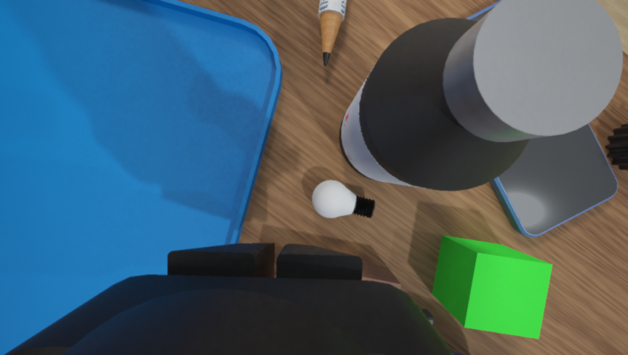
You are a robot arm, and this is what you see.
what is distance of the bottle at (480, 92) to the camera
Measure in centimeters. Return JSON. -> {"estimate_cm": 5.7}
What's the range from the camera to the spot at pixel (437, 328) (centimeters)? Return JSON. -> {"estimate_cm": 18.8}
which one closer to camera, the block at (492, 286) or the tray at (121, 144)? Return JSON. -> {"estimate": "block"}
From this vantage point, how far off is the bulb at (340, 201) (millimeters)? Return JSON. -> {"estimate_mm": 163}
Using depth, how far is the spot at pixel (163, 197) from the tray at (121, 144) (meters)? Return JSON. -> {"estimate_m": 0.043}
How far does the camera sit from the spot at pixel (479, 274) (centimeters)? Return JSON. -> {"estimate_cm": 14.7}
